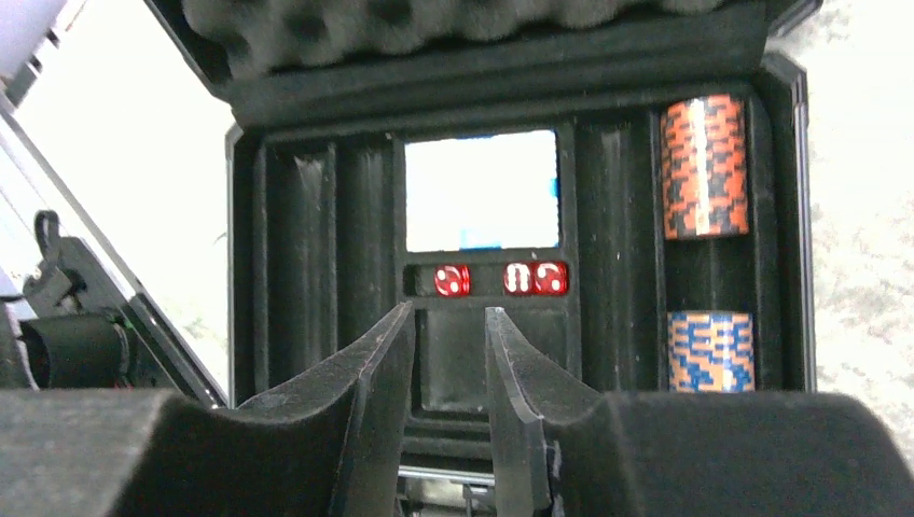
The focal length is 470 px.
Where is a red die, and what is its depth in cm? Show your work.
Location: (452, 275)
Edge pixels: (434, 281), (469, 281)
Span in pixels = 469 - 434 = 35 px
Physical span ≈ 2.1 cm
Depth = focal length · physical span / span in pixels = 470 · 2.1 / 35 = 28.2 cm
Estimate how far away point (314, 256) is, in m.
0.317
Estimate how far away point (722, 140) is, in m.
0.227
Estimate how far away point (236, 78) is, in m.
0.281
